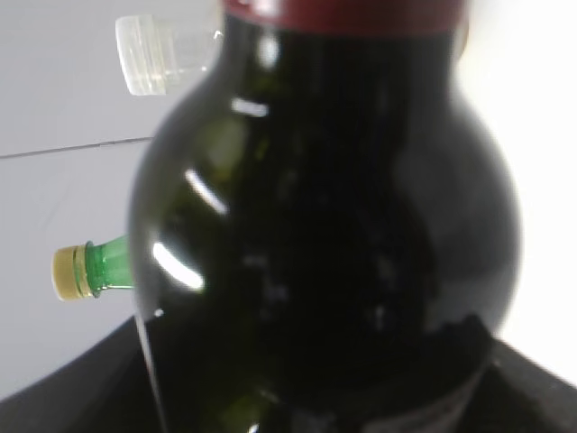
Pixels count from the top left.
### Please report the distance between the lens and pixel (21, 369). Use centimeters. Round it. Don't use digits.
fifty centimetres

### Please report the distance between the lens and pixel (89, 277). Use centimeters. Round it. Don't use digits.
twenty-five centimetres

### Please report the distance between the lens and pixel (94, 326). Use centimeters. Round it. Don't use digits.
fifty centimetres

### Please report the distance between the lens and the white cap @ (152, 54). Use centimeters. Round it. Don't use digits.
twenty-three centimetres

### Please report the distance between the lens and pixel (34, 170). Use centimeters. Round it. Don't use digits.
forty-three centimetres

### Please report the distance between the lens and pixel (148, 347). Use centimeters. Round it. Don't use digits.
nine centimetres

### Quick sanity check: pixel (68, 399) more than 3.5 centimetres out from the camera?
yes

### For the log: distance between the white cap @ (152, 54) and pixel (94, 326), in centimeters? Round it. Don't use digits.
thirty-eight centimetres

